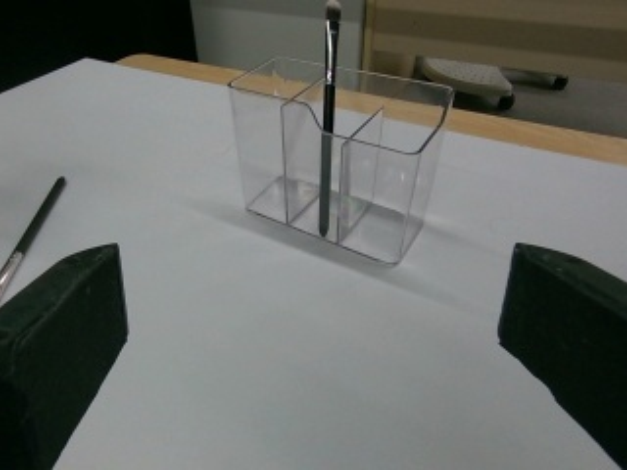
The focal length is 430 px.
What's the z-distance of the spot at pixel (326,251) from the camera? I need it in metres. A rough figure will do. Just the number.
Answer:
0.30
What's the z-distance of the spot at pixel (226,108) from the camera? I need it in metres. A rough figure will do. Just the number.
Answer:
0.47
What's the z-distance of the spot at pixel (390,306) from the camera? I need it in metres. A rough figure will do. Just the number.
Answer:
0.26
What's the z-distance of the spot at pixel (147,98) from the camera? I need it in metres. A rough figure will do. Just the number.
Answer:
0.50
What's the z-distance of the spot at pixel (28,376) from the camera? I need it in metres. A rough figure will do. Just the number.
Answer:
0.06
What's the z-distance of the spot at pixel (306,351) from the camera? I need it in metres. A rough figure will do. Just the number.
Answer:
0.24
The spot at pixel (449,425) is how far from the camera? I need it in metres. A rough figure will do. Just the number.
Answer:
0.21
